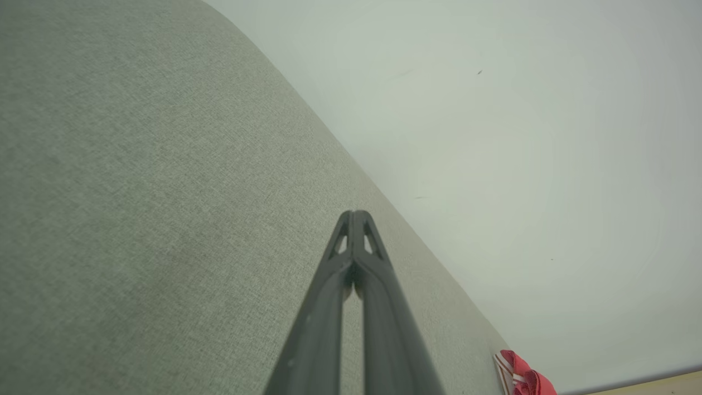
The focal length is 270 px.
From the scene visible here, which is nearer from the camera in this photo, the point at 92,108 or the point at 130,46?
the point at 92,108

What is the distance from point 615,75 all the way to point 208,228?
25.96 inches

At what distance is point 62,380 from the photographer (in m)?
0.103

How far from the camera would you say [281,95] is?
0.316 metres

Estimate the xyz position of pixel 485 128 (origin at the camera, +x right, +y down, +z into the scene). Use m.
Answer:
(0.269, -0.138, 0.540)

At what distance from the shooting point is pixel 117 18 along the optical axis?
0.194 meters

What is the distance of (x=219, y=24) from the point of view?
29.5 cm

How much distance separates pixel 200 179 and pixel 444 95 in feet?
1.543

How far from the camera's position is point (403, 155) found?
601 millimetres

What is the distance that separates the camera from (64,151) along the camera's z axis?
0.133m

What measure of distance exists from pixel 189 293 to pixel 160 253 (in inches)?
1.07

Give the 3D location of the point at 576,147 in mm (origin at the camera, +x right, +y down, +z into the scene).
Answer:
(455, -100, 535)

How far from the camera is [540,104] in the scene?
49.8cm

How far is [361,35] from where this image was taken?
47.4 cm

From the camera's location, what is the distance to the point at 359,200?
0.339m

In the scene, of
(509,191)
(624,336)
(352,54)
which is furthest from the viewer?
(624,336)

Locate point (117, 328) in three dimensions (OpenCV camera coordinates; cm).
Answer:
(-10.9, 6.1, 12.2)

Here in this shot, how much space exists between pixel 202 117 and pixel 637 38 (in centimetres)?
64.7

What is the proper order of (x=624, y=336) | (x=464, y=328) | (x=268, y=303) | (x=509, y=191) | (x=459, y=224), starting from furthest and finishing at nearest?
(x=624, y=336) → (x=459, y=224) → (x=509, y=191) → (x=464, y=328) → (x=268, y=303)

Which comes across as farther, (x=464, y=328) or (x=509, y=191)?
(x=509, y=191)

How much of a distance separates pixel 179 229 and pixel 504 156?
0.598m

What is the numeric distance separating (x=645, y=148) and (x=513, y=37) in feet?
1.192

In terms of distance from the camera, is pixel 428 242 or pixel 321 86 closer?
pixel 321 86
